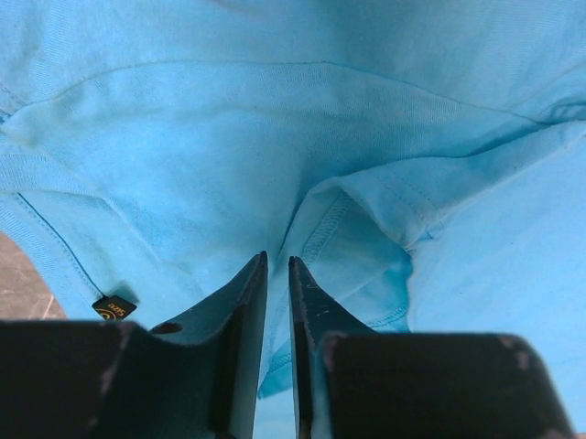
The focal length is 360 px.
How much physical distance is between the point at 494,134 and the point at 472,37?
0.123 ft

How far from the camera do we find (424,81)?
12.0 centimetres

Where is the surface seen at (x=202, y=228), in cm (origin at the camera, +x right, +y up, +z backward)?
(-3.8, -0.3, -15.2)

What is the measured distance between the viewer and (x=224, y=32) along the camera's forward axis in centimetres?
10.7

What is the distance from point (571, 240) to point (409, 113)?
4.82 inches

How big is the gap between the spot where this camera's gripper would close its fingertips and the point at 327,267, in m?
0.03

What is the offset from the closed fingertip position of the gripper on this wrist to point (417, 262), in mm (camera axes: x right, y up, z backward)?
(61, 0, -7)

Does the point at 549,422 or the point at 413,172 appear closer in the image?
the point at 549,422

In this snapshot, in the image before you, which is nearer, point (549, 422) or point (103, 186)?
point (549, 422)

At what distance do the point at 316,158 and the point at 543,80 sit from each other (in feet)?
0.28

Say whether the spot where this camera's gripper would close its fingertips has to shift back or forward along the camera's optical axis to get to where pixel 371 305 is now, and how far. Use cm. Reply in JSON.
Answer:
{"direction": "forward", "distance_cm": 3.7}

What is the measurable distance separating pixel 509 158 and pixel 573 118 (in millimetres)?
32

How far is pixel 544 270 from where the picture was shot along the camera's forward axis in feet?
0.62

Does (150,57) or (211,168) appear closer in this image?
(150,57)

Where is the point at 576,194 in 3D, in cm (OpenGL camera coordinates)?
(13.0, 1.3, -16.2)

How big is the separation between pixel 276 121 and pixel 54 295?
0.14 m

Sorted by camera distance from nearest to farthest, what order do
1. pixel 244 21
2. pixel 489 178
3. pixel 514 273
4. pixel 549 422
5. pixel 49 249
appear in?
pixel 549 422 < pixel 244 21 < pixel 489 178 < pixel 49 249 < pixel 514 273

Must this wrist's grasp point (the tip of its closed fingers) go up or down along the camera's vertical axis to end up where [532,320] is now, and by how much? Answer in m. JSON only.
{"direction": "down", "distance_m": 0.041}

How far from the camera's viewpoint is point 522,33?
115mm

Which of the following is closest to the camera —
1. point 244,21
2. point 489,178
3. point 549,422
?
point 549,422

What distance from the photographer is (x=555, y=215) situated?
16.8 centimetres

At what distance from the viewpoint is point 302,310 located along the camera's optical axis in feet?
0.29

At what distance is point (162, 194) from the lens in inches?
5.51

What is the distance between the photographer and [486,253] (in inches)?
7.04

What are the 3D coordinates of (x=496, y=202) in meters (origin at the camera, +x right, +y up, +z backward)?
(0.093, 0.009, -0.161)

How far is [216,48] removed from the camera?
0.358 feet

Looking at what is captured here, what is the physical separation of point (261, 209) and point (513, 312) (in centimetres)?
16.3
